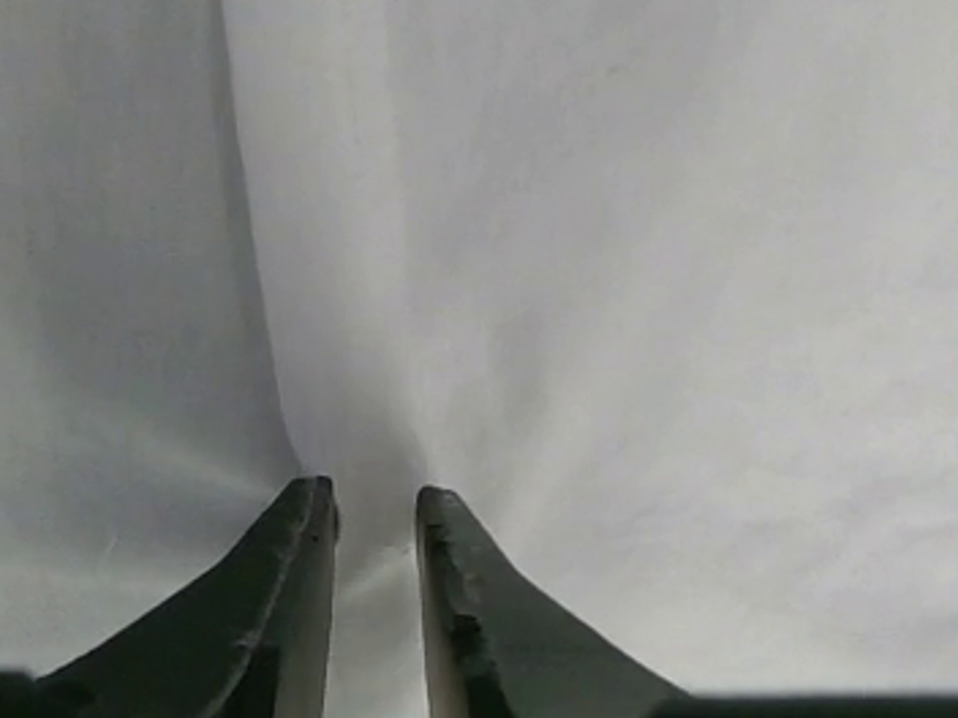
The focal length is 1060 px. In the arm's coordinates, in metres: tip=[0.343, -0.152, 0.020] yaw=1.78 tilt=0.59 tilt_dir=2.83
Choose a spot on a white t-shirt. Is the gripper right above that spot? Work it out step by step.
White t-shirt: pixel (738, 129)
Where the gripper would land: (353, 488)
Offset right in the image ≈ 0.059 m
Offset up in the image ≈ 0.052 m
Image right, in the arm's axes = (cos(yaw), sin(yaw)) = (cos(1.78), sin(1.78)) = (-0.208, 0.978)
Image up, in the arm's axes = (-sin(yaw), cos(yaw)) = (-0.978, -0.208)
Move = offset right × image right + offset up × image up = 0.059 × (-0.208, 0.978) + 0.052 × (-0.978, -0.208) = (-0.063, 0.047) m
Target = tip + move = (0.343, -0.152) + (-0.063, 0.047) = (0.280, -0.105) m
Distance to move = √((-0.063)² + 0.047²) = 0.079 m
Lined up (within 0.02 m)? 0.079 ≥ 0.02, so no
